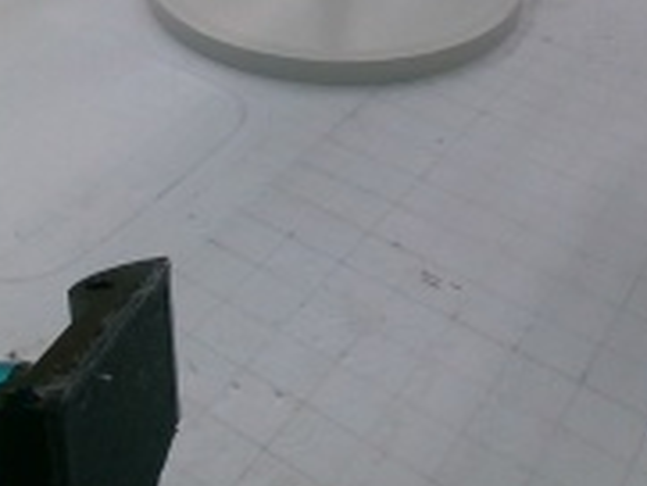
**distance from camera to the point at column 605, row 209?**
0.314 m

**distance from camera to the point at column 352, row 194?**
0.317 m

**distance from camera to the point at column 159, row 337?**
0.097 m

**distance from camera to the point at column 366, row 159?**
0.333 m

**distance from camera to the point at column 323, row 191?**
0.318 m

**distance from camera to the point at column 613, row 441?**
0.238 m

